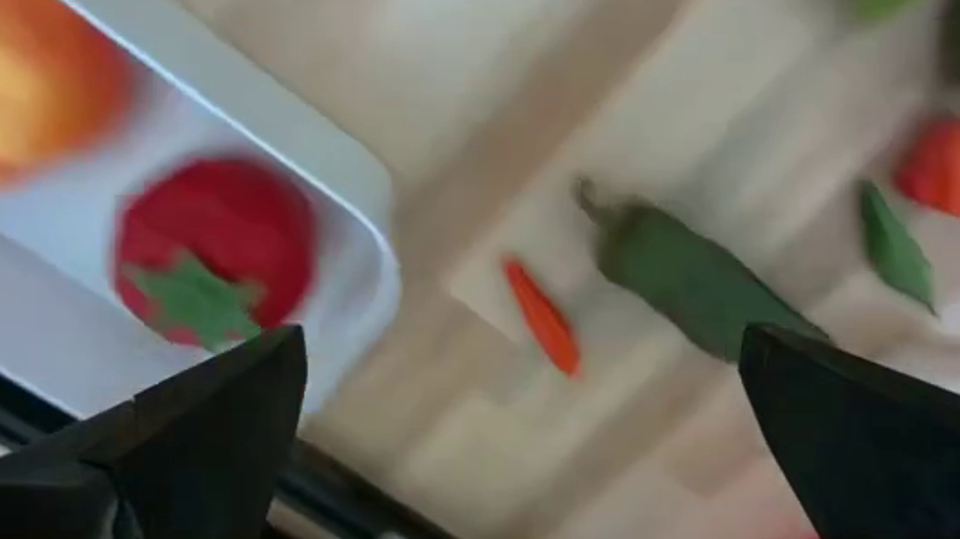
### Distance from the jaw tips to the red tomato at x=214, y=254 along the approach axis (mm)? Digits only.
74

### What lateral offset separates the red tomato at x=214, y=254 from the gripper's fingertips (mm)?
left by 89

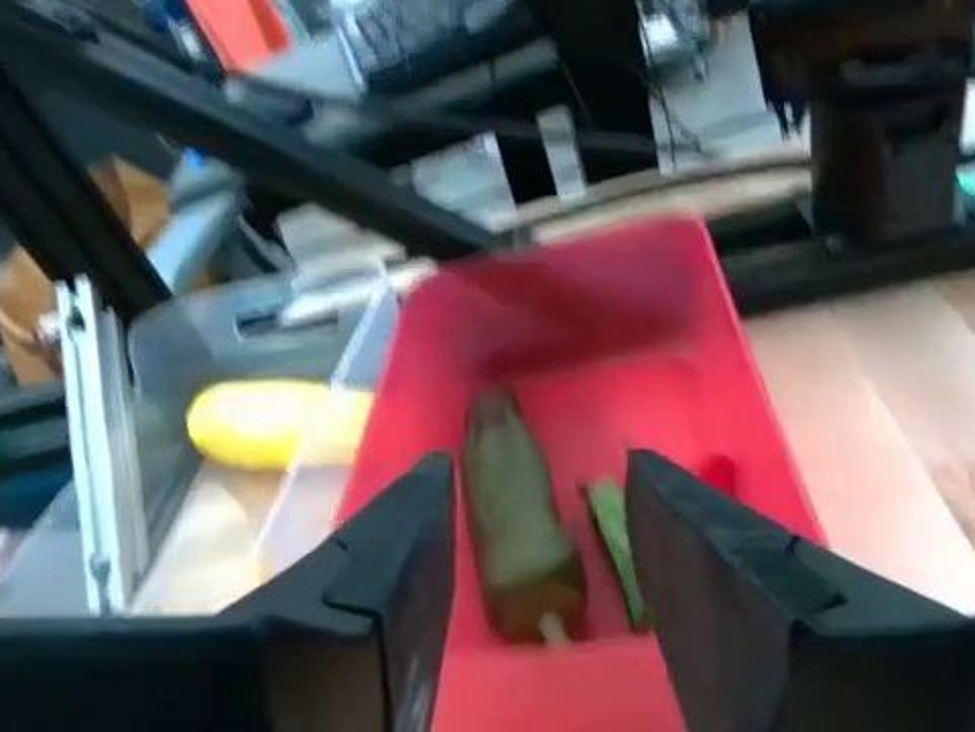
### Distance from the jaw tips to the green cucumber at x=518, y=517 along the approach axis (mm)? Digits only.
88

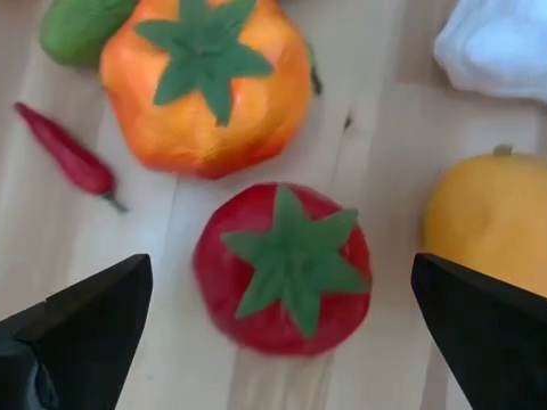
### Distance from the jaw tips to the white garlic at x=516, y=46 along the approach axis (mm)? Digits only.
50

